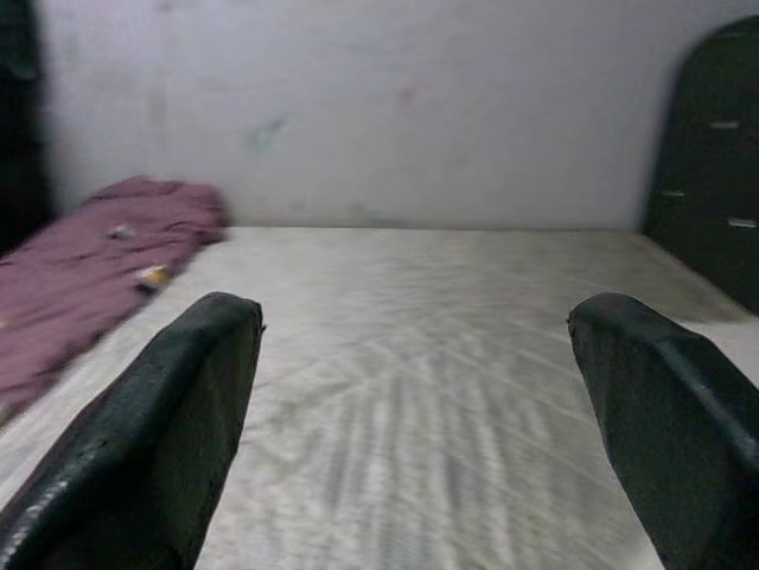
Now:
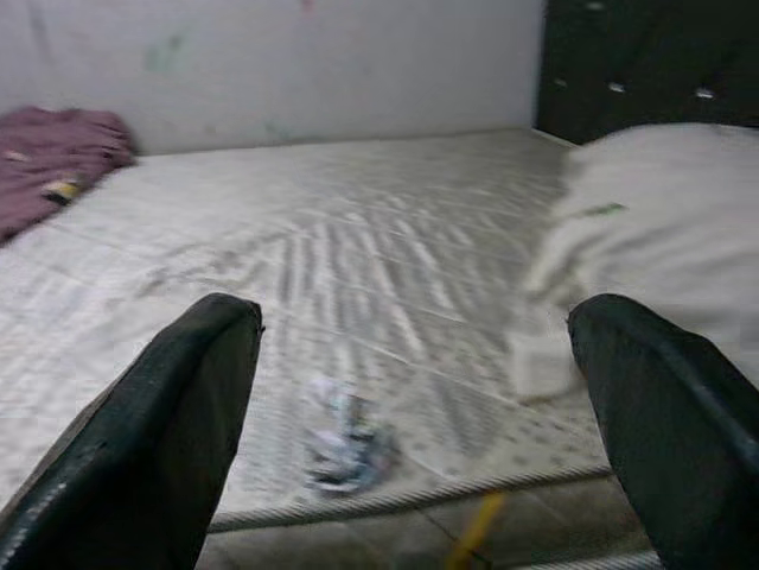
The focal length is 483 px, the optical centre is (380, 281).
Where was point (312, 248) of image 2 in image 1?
[372, 415]
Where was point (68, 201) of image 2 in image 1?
[154, 291]
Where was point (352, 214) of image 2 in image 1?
[422, 360]
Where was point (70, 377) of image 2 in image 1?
out of view
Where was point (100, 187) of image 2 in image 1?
[186, 270]
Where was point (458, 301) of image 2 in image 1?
[521, 551]
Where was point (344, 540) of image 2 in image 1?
out of view
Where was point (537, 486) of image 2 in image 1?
out of view
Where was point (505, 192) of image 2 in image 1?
hidden
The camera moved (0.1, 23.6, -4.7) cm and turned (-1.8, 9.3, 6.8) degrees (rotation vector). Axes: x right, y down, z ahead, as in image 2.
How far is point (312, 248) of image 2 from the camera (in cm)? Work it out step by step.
Match in image 1: (372, 415)
Lens distortion: small
Without the rotation = (372, 415) rotated by (1.8, -9.3, -6.8) degrees = (309, 405)
Parallax in y = 405 - 248 = 157 px
Pixels from centre = 405 - 281 = 124 px
Depth = (focal length · move down - pixels from centre · move ahead) / parallax = (483 · 23.6 - 124 · (-4.7)) / 157 = (11398.8 - (-582.8)) / 157 = 11981.6 / 157 = 76.3 cm
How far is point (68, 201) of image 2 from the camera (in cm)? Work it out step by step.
Match in image 1: (154, 291)
Lens distortion: small
Without the rotation = (154, 291) rotated by (1.8, -9.3, -6.8) degrees = (52, 310)
Parallax in y = 310 - 201 = 109 px
Pixels from centre = 310 - 281 = 29 px
Depth = (focal length · move down - pixels from centre · move ahead) / parallax = (483 · 23.6 - 29 · (-4.7)) / 109 = (11398.8 - (-136.3)) / 109 = 11535.1 / 109 = 105.8 cm
